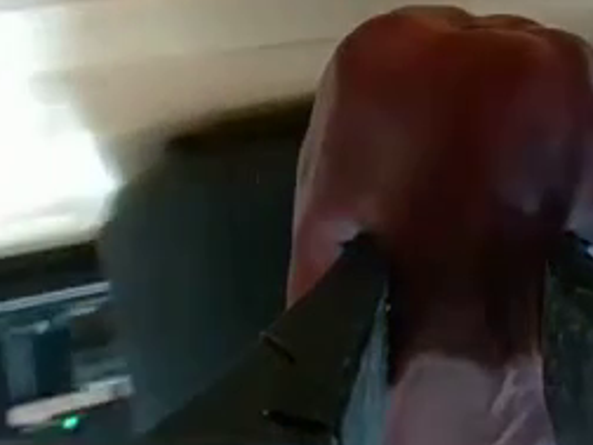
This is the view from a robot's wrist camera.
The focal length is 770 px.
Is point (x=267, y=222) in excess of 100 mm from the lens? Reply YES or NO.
YES.
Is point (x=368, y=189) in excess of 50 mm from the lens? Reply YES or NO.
YES.
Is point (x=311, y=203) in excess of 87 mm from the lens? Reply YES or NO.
YES.
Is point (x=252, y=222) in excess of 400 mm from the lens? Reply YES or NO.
NO.
